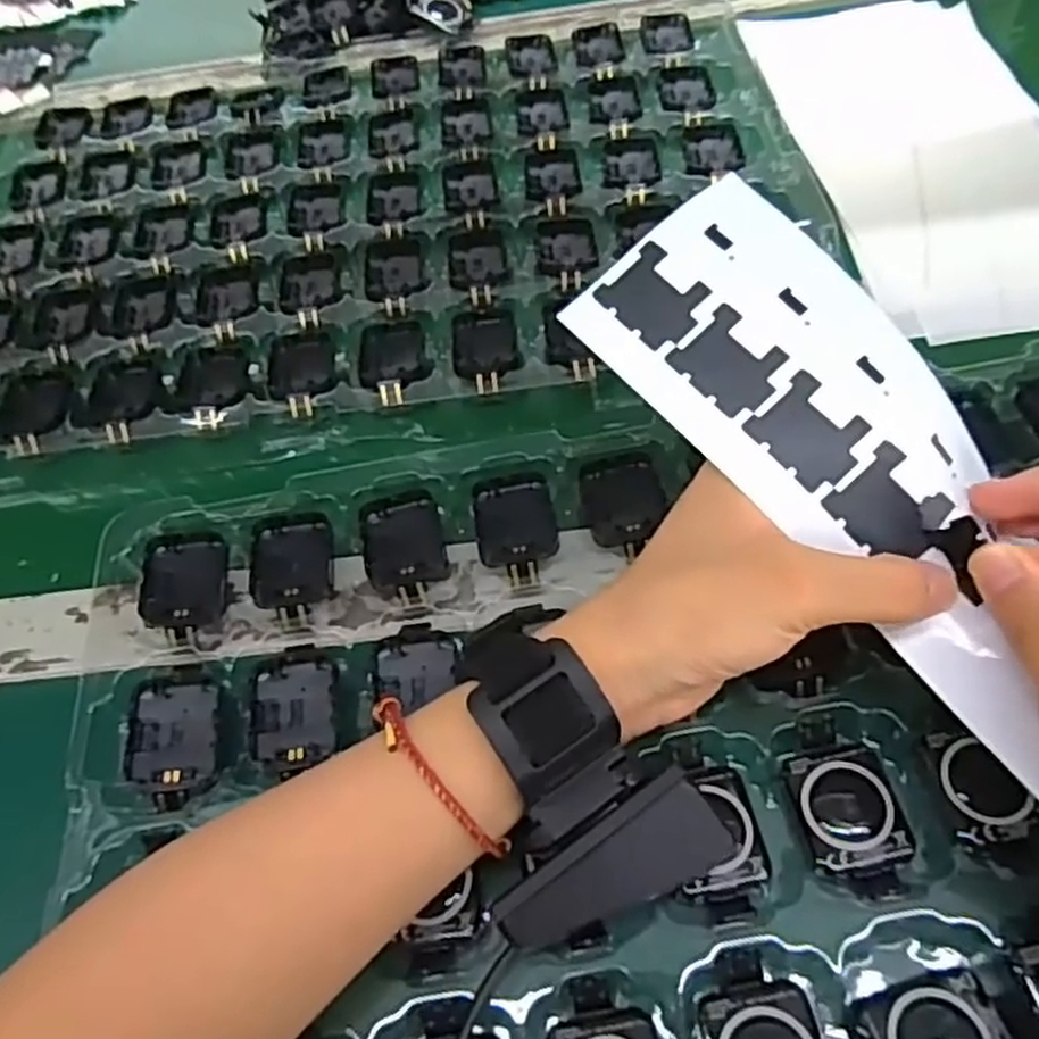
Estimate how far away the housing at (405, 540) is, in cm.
34.7
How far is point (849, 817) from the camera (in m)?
0.273
